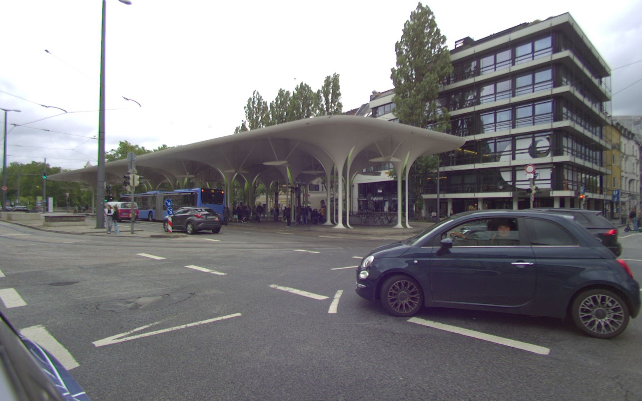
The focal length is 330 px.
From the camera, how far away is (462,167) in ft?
160

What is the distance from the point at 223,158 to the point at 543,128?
3415cm

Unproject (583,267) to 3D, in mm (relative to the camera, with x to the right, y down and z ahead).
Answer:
(3152, 785, 3929)

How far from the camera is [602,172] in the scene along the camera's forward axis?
44.0 metres

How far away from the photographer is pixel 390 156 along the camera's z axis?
25535 mm

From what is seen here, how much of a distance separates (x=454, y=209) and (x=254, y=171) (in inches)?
1155

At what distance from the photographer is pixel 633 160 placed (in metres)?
64.3

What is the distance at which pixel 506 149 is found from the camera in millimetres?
39962

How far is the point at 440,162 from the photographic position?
1595 inches

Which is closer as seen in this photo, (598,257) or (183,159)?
(598,257)

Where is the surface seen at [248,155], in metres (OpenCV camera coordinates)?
(-6.66, -4.21, 32.86)

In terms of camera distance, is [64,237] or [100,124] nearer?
[64,237]

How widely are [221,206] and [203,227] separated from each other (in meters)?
11.7

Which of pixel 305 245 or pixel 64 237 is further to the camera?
pixel 64 237

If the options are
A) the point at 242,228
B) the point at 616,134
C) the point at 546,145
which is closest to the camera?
the point at 242,228

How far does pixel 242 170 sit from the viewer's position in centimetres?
3579

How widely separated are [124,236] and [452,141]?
21.9 m

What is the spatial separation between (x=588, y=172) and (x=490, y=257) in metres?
49.7

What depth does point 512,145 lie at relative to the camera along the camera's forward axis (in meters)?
39.4

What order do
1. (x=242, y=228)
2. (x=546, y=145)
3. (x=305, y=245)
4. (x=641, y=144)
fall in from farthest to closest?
1. (x=641, y=144)
2. (x=546, y=145)
3. (x=242, y=228)
4. (x=305, y=245)

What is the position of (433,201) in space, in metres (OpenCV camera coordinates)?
(16.26, 0.31, 46.31)

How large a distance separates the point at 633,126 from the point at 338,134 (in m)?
85.0

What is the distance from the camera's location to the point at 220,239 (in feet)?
56.8
